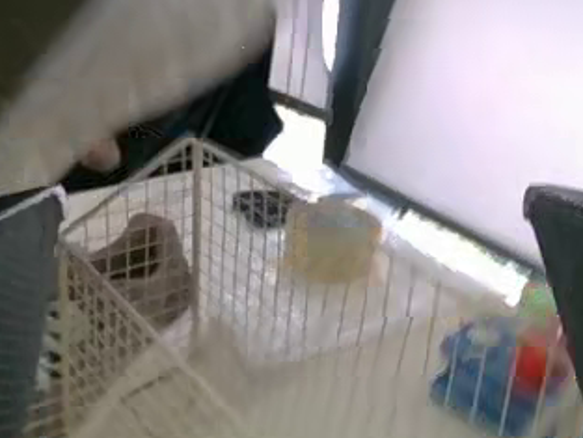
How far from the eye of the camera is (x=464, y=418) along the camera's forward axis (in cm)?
55.8

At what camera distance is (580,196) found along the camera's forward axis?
0.314 feet

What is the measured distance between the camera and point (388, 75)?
3.684 feet

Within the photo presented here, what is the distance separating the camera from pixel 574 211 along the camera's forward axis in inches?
3.65

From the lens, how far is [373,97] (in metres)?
1.160

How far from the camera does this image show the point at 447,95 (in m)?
1.032
